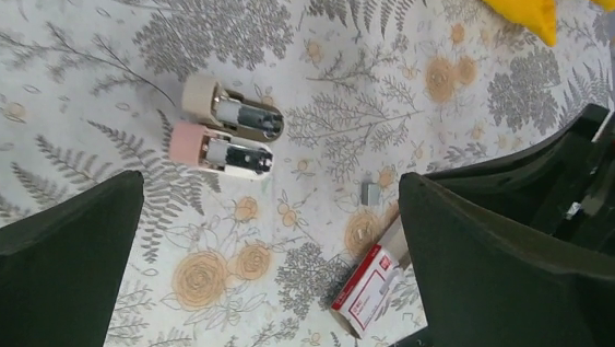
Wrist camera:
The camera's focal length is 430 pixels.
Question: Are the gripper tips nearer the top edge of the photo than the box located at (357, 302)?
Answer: Yes

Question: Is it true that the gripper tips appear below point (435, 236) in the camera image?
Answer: No

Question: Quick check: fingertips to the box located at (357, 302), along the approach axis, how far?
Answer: Around 1.0 inches

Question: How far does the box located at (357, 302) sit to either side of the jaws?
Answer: Right by 2.6 inches

